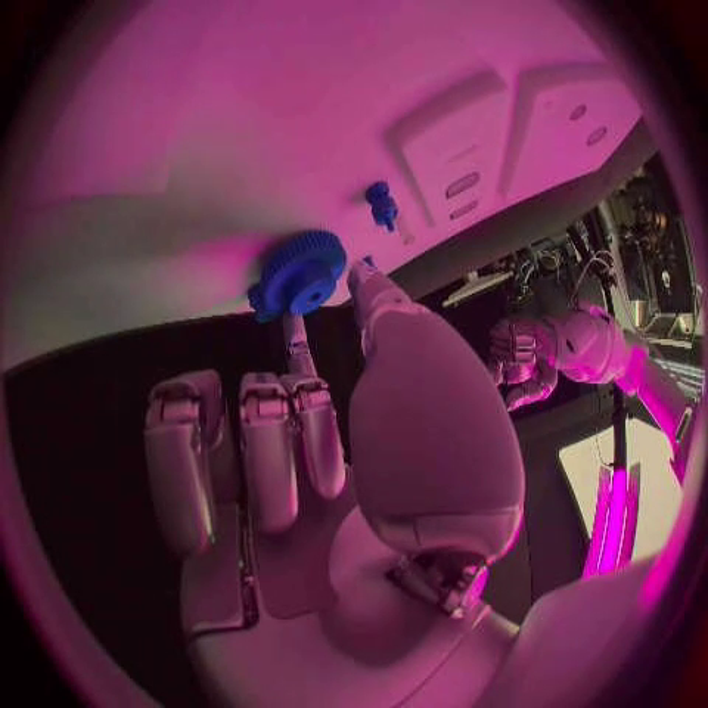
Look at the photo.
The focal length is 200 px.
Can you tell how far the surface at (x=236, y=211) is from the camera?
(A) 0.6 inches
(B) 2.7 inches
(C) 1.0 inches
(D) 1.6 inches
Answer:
(B) 2.7 inches
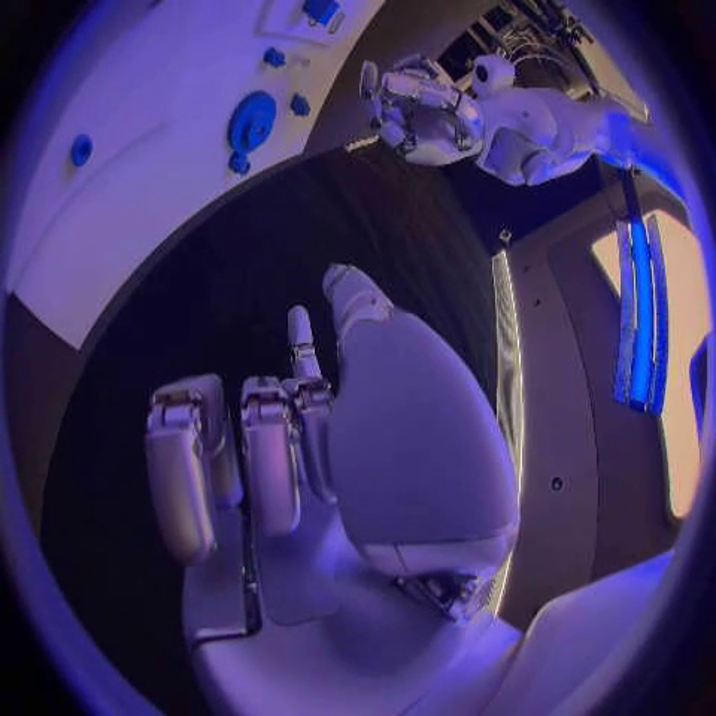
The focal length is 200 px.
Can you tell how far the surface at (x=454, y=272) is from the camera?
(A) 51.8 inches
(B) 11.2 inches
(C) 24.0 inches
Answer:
(A) 51.8 inches
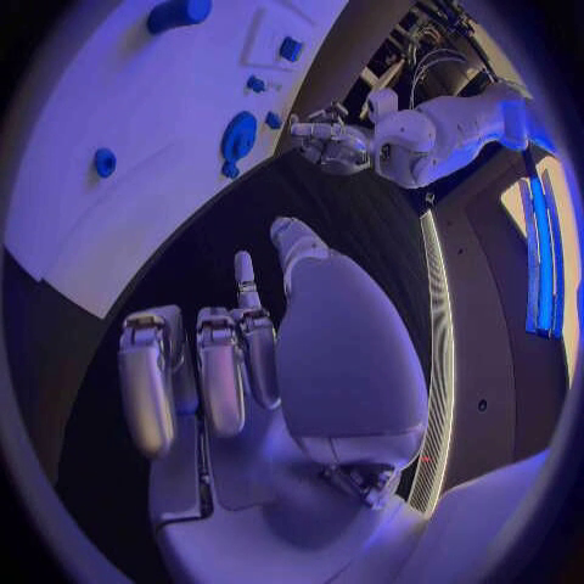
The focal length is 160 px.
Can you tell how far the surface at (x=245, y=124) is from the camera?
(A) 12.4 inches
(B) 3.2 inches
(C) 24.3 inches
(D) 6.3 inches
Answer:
(D) 6.3 inches
